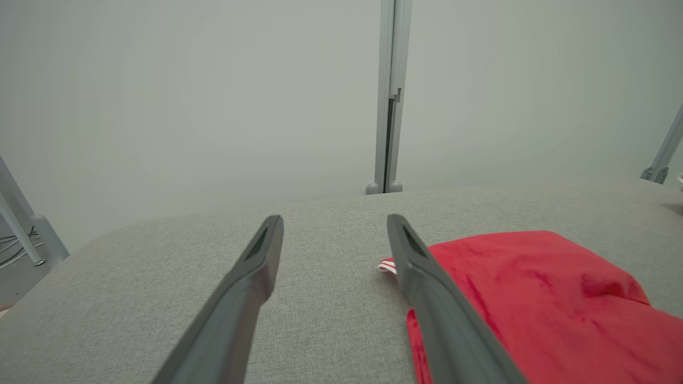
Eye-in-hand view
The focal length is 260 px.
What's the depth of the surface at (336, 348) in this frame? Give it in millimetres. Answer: 207 millimetres
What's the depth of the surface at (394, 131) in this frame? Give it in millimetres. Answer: 745 millimetres
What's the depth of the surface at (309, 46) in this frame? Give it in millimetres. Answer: 618 millimetres
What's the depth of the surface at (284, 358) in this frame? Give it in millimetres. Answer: 201 millimetres
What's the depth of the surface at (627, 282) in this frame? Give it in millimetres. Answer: 204 millimetres
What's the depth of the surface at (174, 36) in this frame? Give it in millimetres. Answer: 570 millimetres
